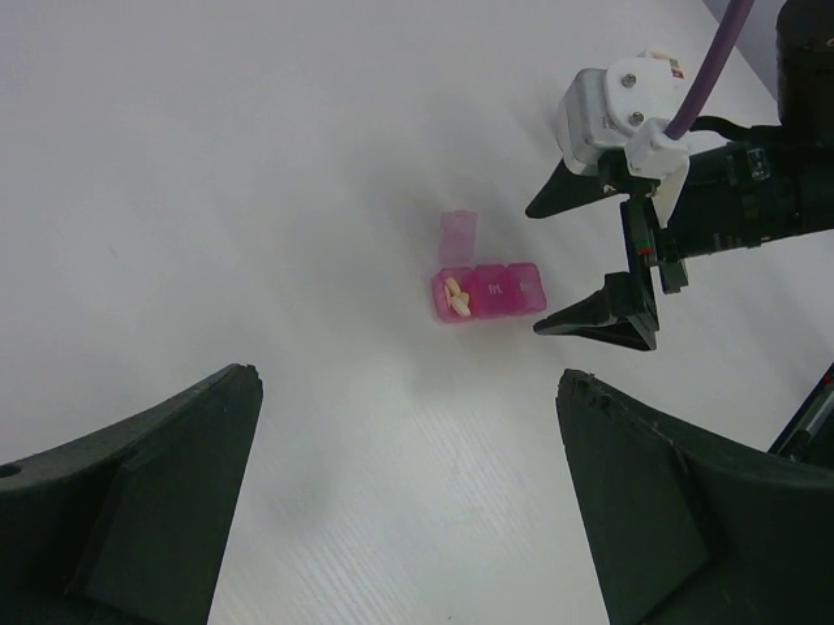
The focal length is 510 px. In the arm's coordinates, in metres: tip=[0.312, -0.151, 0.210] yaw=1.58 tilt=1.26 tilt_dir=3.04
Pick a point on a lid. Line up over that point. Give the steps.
Lid: at (459, 224)
Spot straight below the gripper: (309, 449)
Offset right in the picture: about 0.089 m
Offset up in the picture: about 0.153 m
Picture right, in the arm's axes = (cos(yaw), sin(yaw)) = (cos(1.58), sin(1.58)) = (-0.009, 1.000)
Picture up, in the arm's axes = (-sin(yaw), cos(yaw)) = (-1.000, -0.009)
Move = offset right * picture right + offset up * picture up = 0.089 * (-0.009, 1.000) + 0.153 * (-1.000, -0.009) = (-0.154, 0.088) m
Goal = tip + move = (0.312, -0.151) + (-0.154, 0.088) = (0.158, -0.063) m
Distance to move = sqrt((-0.154)^2 + 0.088^2) = 0.177 m
Lined up before the move (within 0.02 m)? 0.177 >= 0.02, so no
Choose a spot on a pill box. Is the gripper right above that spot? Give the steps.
Pill box: at (499, 289)
Spot straight below the gripper: (309, 449)
Offset right in the picture: about 0.129 m
Offset up in the picture: about 0.117 m
Picture right, in the arm's axes = (cos(yaw), sin(yaw)) = (cos(1.58), sin(1.58)) = (-0.009, 1.000)
Picture up, in the arm's axes = (-sin(yaw), cos(yaw)) = (-1.000, -0.009)
Move = offset right * picture right + offset up * picture up = 0.129 * (-0.009, 1.000) + 0.117 * (-1.000, -0.009) = (-0.118, 0.128) m
Goal = tip + move = (0.312, -0.151) + (-0.118, 0.128) = (0.194, -0.023) m
Distance to move = sqrt((-0.118)^2 + 0.128^2) = 0.174 m
Lined up (within 0.02 m)? 0.174 >= 0.02, so no
